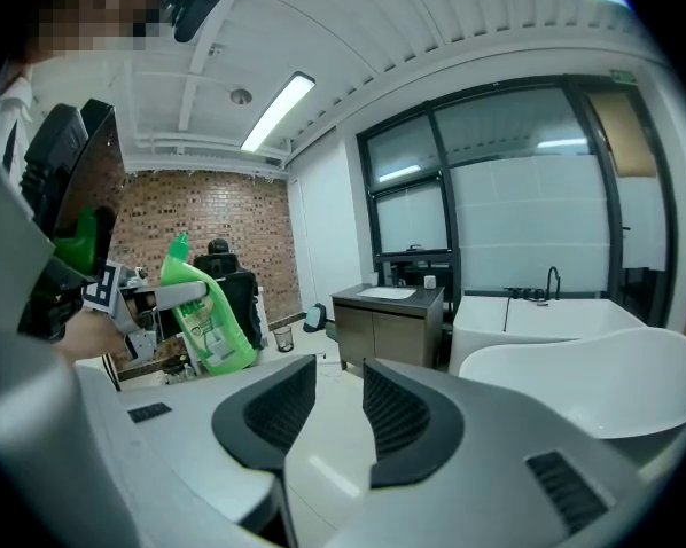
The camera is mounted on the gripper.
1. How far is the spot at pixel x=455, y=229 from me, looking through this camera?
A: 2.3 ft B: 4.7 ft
B
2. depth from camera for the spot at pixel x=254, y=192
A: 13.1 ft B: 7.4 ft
B
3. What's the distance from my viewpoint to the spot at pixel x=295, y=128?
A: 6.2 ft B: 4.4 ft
A
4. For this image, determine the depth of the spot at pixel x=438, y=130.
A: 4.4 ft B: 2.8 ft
A
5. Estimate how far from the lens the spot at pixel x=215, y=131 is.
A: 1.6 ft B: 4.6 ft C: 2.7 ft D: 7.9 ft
B
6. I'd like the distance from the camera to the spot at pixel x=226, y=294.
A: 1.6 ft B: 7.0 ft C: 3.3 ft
C
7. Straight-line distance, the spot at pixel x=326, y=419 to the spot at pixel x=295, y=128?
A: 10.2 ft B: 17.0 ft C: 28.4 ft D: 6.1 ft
A
